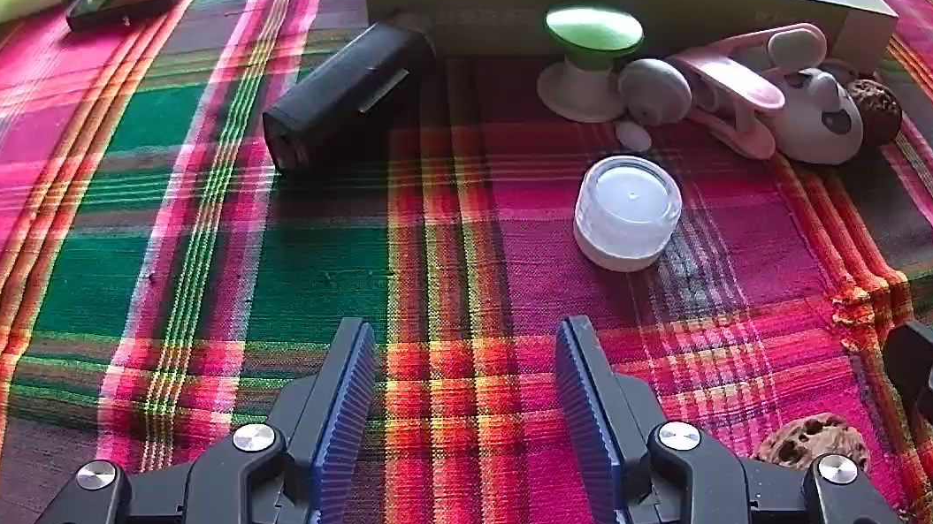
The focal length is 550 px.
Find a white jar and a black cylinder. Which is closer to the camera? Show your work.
White jar: at (629, 211), depth ≈ 13.2 cm
Black cylinder: at (347, 95), depth ≈ 15.3 cm
Depths: 13.2 < 15.3
Answer: white jar
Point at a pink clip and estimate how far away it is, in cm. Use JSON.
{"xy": [737, 95], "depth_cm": 15.7}
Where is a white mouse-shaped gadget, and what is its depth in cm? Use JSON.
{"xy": [819, 119], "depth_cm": 16.0}
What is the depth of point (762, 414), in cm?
11.0
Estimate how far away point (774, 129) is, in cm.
16.8
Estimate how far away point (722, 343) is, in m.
0.124
